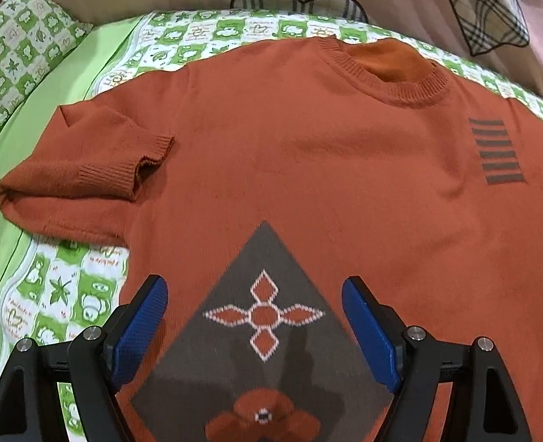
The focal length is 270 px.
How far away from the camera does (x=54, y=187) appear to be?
0.559 feet

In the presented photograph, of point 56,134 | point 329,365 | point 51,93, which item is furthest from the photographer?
point 51,93

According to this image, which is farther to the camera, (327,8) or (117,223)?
(327,8)

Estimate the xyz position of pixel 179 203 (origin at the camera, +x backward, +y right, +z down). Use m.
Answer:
(-0.180, -0.065, -0.012)

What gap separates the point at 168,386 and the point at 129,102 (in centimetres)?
24.4

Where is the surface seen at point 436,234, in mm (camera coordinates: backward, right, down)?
(-172, 124, 11)

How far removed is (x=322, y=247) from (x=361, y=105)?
13.7cm

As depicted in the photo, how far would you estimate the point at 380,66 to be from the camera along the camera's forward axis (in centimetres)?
22.4

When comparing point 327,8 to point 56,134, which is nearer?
point 56,134

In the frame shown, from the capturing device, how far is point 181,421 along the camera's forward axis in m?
0.121

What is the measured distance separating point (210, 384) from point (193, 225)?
0.342 ft

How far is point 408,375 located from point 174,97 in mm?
259

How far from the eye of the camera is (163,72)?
0.230 m

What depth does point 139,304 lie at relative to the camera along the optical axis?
0.086 m

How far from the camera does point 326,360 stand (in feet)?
0.474

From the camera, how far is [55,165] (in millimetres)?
168

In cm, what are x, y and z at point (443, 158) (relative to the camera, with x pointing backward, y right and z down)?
(-19.7, 15.5, -5.3)

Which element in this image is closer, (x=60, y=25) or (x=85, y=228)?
(x=85, y=228)

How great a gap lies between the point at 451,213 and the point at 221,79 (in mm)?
235

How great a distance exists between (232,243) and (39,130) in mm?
299

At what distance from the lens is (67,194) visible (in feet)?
0.573

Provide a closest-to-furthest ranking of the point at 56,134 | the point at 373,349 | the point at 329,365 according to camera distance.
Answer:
the point at 373,349, the point at 329,365, the point at 56,134

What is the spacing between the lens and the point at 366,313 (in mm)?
89
